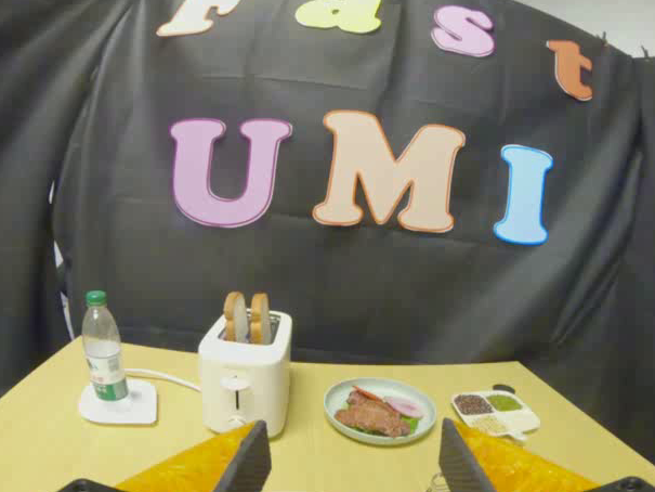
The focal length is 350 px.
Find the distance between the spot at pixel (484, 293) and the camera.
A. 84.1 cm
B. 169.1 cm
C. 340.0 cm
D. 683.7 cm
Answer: A. 84.1 cm
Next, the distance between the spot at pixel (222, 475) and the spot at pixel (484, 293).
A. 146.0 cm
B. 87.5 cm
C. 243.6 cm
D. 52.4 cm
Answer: B. 87.5 cm
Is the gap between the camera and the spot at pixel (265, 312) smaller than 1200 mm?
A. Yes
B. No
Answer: A. Yes
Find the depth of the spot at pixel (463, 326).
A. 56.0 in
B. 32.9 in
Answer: B. 32.9 in
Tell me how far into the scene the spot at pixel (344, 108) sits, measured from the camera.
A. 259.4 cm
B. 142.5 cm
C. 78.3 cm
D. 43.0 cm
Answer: C. 78.3 cm
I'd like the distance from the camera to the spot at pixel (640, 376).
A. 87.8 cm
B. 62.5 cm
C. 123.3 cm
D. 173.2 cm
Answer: B. 62.5 cm
